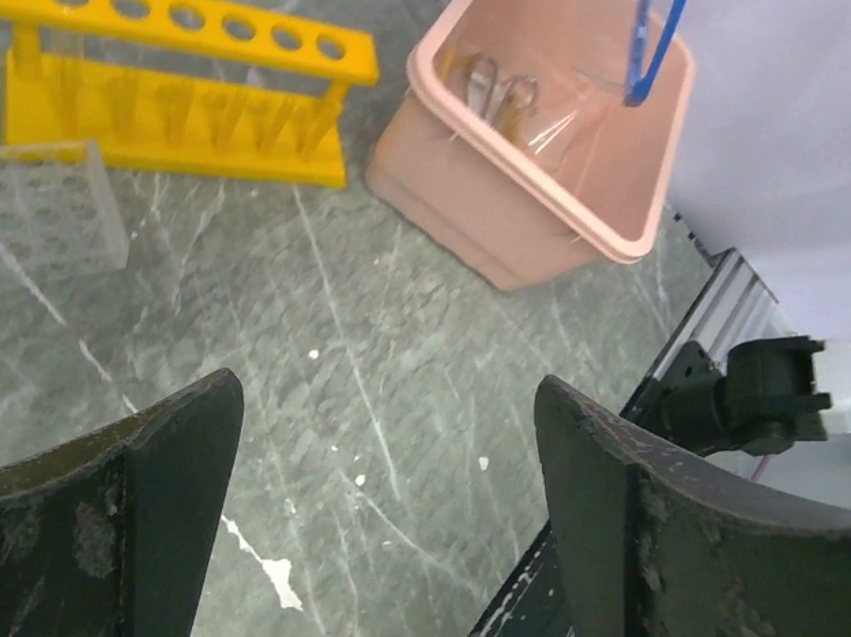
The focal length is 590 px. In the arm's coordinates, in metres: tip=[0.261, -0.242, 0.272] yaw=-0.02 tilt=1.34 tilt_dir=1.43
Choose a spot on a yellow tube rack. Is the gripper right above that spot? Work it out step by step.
Yellow tube rack: pixel (169, 123)
Where the gripper would land: (202, 496)
Gap right in the picture ≈ -0.065 m
Gap up in the picture ≈ 0.247 m
Picture right, in the arm's axes = (cos(yaw), sin(yaw)) = (cos(-0.02), sin(-0.02)) = (1.000, -0.020)
Picture up, in the arm's axes = (-sin(yaw), cos(yaw)) = (0.020, 1.000)
Move = gap right × picture right + gap up × picture up = -0.065 × (1.000, -0.020) + 0.247 × (0.020, 1.000) = (-0.060, 0.248) m
Goal = tip + move = (0.261, -0.242) + (-0.060, 0.248) = (0.201, 0.006) m
Length of the move = √((-0.060)² + 0.248²) = 0.255 m
Lined up (within 0.02 m)? 0.255 ≥ 0.02, so no
